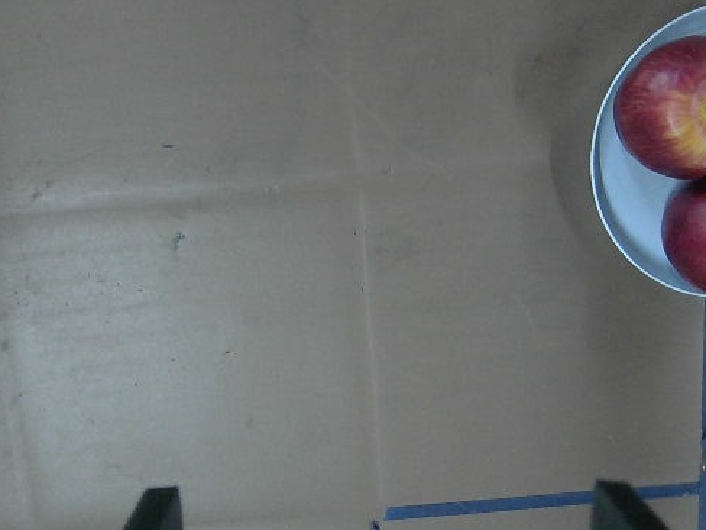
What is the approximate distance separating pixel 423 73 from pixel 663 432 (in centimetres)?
29.7

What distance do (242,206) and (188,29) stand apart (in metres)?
0.11

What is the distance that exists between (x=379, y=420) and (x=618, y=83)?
266 mm

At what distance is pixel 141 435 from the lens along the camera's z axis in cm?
45.9

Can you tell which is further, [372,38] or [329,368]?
[329,368]

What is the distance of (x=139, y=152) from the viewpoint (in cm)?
42.3

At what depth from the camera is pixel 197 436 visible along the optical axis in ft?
1.51

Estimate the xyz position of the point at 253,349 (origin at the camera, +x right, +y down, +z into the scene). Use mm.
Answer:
(-67, 57, 450)

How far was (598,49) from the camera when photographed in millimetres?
420

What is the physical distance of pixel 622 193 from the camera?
426mm

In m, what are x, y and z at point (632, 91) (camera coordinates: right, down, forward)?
(0.157, -0.097, 0.376)

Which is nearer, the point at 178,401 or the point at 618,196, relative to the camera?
the point at 618,196

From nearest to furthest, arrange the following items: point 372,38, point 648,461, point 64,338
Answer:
point 372,38, point 64,338, point 648,461

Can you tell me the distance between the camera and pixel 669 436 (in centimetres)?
47.1

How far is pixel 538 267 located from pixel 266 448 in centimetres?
22.2

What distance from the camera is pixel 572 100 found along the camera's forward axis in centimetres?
42.6

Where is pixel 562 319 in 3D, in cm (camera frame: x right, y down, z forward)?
(14.0, 3.6, 45.3)

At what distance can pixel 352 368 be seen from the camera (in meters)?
0.46

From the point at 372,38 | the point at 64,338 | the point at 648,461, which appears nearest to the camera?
the point at 372,38

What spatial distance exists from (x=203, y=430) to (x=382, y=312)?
0.486 ft

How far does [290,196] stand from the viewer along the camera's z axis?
1.416ft

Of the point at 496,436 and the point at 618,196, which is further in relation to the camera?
the point at 496,436

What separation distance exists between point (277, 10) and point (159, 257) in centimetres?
17.4
